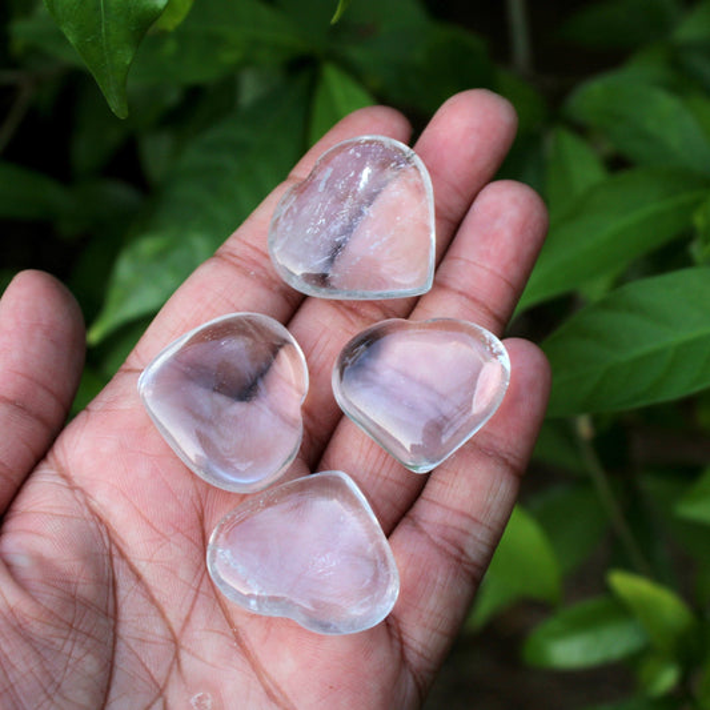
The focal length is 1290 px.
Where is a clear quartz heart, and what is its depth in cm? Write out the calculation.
Location: (307, 556)
Opposite edges: (212, 533), (398, 578)
Span in pixels = √((398 - 212)² + (578 - 533)²) = 191 px
Actual span ≈ 3.7 cm
Distance from the camera = focal length · actual span / span in pixels = 1290 · 3.7 / 191 = 25.0 cm
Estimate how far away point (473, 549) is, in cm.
24.0
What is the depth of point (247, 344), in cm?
25.7
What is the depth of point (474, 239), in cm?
25.6
